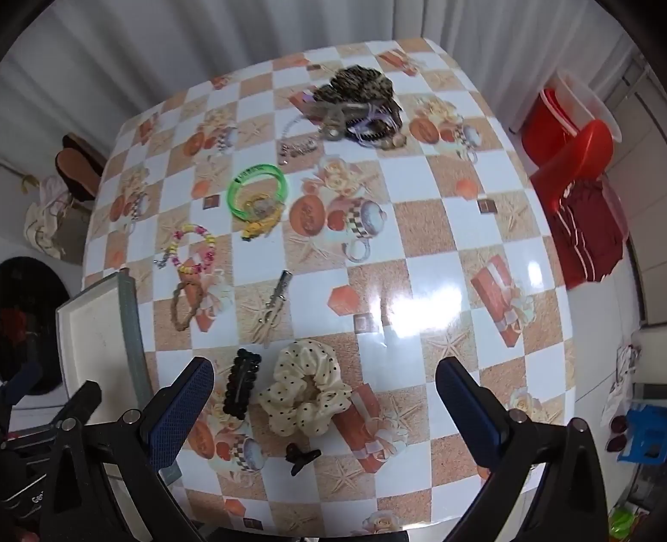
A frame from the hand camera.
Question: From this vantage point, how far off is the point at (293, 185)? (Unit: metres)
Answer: 0.312 m, roughly.

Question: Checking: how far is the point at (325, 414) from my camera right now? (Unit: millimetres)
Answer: It's 201 mm away.

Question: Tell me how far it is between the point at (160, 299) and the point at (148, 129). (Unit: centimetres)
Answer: Around 38.1 cm.

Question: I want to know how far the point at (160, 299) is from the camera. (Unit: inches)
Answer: About 11.5 in from the camera.

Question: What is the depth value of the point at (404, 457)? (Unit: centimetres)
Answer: Depth: 22.4 cm.

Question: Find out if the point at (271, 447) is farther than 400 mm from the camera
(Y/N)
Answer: N.

